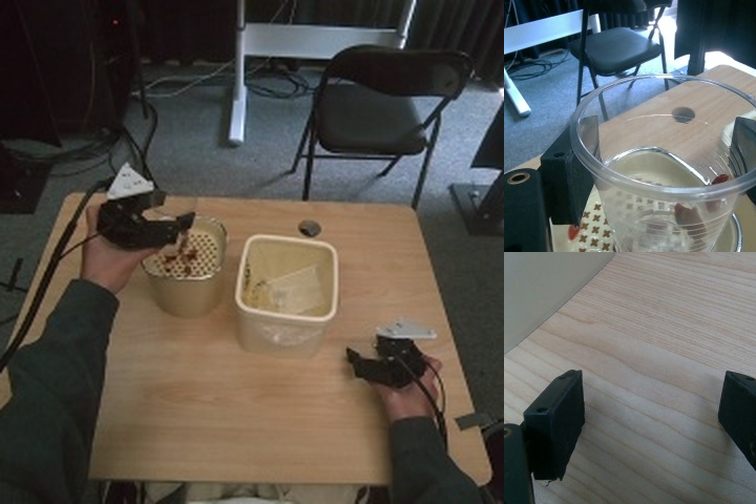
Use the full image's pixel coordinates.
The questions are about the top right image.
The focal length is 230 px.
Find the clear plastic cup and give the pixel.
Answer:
[674,158]

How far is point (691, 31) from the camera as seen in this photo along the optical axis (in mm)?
1459

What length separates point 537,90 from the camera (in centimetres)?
170.0

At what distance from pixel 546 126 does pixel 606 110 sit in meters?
1.385

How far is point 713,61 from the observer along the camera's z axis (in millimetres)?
1711

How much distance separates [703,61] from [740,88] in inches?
45.46

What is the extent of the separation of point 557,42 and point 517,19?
403 mm

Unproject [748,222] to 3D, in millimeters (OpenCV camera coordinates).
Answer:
(160, 130, 297)

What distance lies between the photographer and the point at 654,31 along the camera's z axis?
1.177m

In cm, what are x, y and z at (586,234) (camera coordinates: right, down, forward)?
(-3.9, 9.9, 20.9)

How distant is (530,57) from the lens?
1.989 m

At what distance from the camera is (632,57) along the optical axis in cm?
105.1

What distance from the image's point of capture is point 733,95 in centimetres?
10.7

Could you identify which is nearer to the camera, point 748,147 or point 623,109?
point 748,147

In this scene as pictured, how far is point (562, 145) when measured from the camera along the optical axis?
8.2cm

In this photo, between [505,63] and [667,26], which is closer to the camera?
[505,63]

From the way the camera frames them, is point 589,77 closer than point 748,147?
No

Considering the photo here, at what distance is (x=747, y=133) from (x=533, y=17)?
2050 mm
